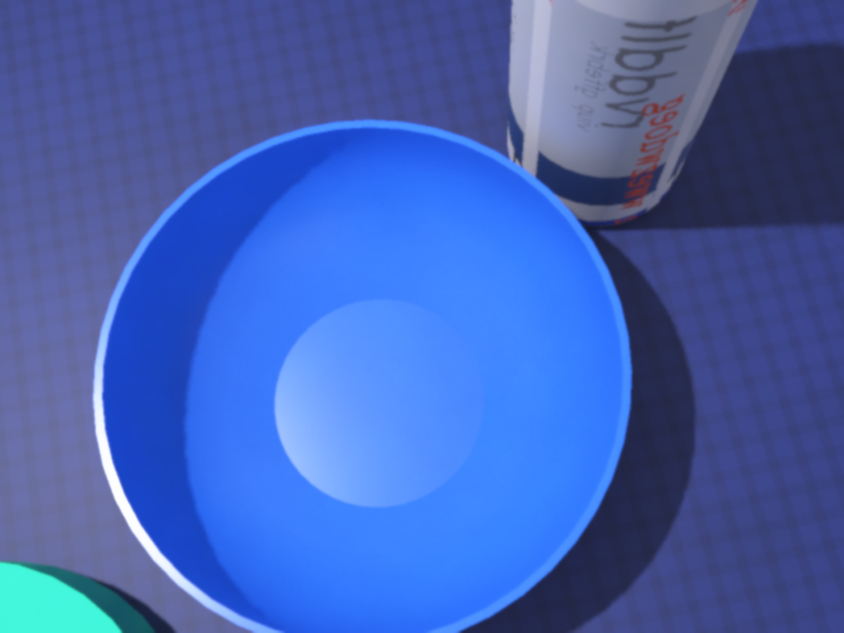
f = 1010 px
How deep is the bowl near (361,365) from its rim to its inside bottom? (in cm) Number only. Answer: 4.6
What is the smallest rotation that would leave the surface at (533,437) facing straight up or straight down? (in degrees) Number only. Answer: 37
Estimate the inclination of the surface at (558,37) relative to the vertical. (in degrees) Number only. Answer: 0
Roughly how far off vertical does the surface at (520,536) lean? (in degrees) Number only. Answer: 42
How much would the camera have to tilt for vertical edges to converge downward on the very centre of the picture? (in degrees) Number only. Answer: 15
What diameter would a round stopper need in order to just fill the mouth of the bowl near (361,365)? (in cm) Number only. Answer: 12.9
